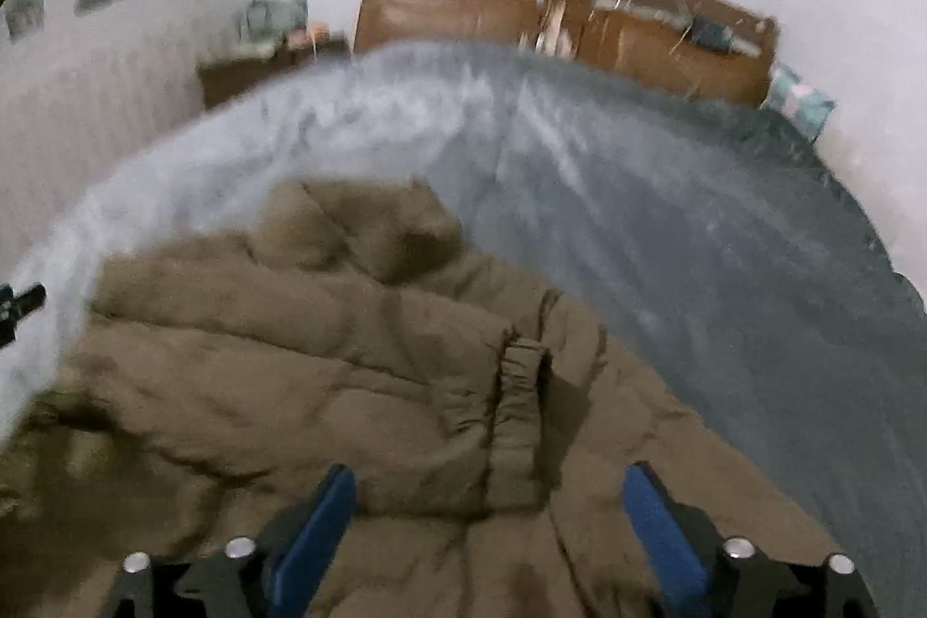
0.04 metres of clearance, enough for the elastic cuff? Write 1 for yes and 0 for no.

1

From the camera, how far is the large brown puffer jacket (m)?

Roughly 0.219 metres.

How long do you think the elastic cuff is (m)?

Roughly 0.097 metres.

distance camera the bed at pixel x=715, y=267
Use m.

Roughly 0.419 metres.

